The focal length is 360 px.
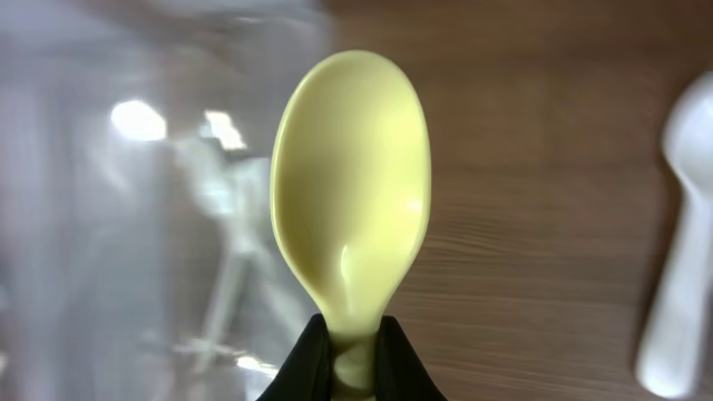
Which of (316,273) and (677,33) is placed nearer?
(316,273)

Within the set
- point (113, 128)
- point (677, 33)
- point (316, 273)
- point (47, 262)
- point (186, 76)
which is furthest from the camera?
point (47, 262)

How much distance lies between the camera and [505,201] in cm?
19.8

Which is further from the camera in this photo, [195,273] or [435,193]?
[195,273]

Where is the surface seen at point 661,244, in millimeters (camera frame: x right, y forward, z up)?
(154, 179, -23)

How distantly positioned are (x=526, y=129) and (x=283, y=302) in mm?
181

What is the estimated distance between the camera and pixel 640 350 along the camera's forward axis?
0.608 feet

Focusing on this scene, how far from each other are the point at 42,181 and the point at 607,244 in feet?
1.323

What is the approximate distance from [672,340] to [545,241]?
0.074 metres

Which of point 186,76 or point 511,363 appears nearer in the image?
point 511,363

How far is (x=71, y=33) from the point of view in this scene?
0.267 m

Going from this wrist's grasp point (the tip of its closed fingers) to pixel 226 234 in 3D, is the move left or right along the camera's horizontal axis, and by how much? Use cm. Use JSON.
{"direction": "left", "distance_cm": 8.7}

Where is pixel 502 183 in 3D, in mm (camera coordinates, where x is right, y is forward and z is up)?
(82, 198, 9)

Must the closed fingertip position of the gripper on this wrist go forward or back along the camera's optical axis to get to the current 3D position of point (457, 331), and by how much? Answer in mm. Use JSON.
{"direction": "forward", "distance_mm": 116}

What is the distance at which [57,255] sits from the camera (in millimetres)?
296

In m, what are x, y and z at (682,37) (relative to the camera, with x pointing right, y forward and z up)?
(0.157, 0.171, 0.077)

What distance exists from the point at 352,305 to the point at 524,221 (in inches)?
5.71

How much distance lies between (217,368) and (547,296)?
0.224m

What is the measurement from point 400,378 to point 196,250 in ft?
0.749

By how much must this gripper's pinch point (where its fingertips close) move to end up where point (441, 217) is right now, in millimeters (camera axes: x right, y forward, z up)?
(51, 113, 24)

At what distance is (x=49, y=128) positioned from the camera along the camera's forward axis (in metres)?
0.286

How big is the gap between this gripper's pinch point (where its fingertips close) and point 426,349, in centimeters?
14.1

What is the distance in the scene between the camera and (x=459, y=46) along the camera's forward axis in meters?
0.198

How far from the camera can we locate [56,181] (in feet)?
0.949

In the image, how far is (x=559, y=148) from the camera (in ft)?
0.619

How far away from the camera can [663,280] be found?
0.180 m

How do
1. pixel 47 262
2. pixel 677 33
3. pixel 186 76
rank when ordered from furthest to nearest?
pixel 47 262, pixel 186 76, pixel 677 33
